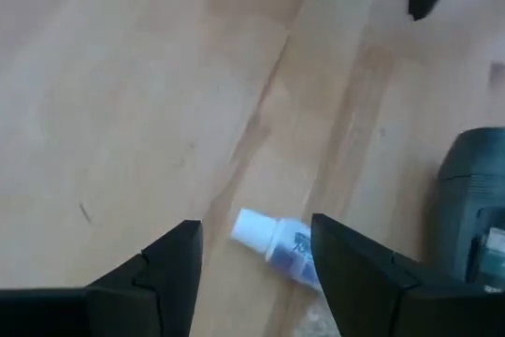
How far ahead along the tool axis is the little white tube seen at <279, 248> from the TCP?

Approximately 2.0 centimetres

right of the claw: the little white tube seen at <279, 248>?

Yes

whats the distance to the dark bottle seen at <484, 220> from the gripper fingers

Approximately 10.5 centimetres

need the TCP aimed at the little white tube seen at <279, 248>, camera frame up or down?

Down

